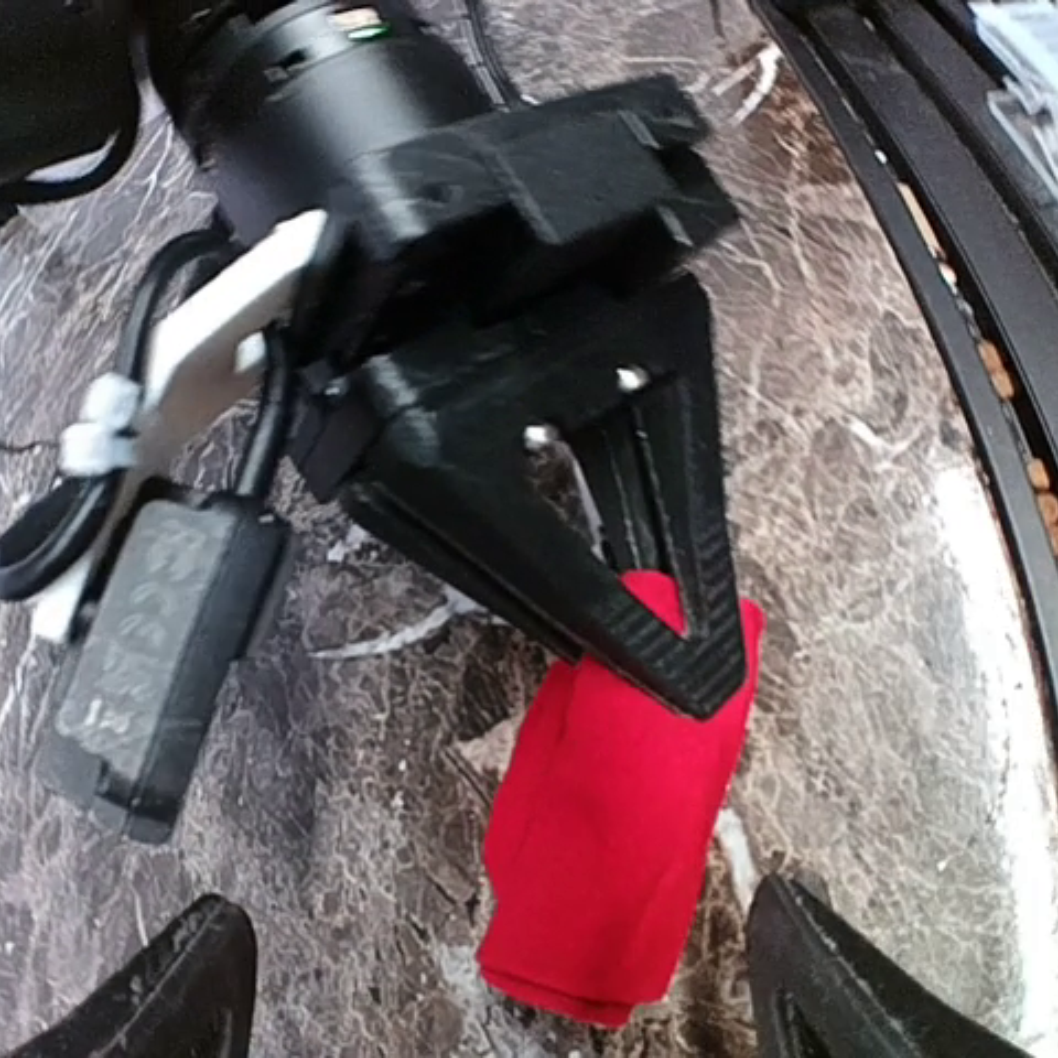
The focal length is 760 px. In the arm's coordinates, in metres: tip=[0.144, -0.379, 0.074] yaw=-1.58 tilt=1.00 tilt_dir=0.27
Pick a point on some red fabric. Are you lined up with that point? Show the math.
Red fabric: pixel (613, 792)
Where the gripper would land if it went straight down: (576, 926)
Error right in the picture ≈ 0.008 m
Error up in the picture ≈ 0.024 m
Picture right, in the arm's axes = (cos(yaw), sin(yaw)) = (cos(-1.58), sin(-1.58)) = (-0.009, -1.000)
Picture up, in the arm's axes = (-sin(yaw), cos(yaw)) = (1.000, -0.009)
Move = error right * picture right + error up * picture up = 0.008 * (-0.009, -1.000) + 0.024 * (1.000, -0.009) = (0.024, -0.008) m
Target = tip + move = (0.144, -0.379) + (0.024, -0.008) = (0.168, -0.387) m
Distance to move = sqrt(0.024^2 + (-0.008)^2) = 0.025 m
Lined up (within 0.02 m)? 0.025 >= 0.02, so no
